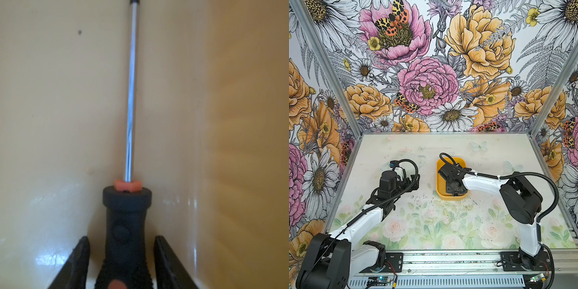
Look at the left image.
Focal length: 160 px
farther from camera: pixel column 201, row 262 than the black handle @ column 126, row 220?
Yes
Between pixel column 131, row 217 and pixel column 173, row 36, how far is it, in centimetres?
9.6 centimetres
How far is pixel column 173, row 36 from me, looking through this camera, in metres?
0.096 metres
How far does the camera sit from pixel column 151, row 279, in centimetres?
8.4 centimetres
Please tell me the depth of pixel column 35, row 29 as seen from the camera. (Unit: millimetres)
84 millimetres
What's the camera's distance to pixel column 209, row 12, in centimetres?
9.7 centimetres
